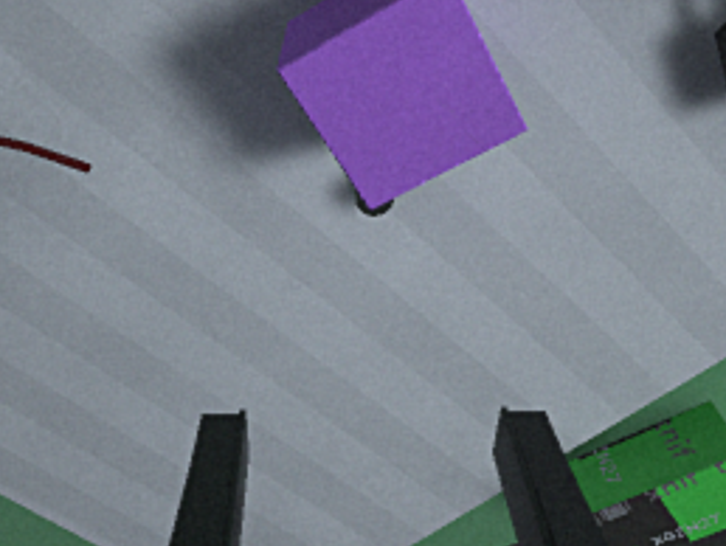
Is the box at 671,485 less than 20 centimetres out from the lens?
no

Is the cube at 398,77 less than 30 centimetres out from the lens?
yes

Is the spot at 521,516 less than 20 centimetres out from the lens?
yes

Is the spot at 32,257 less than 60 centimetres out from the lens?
yes

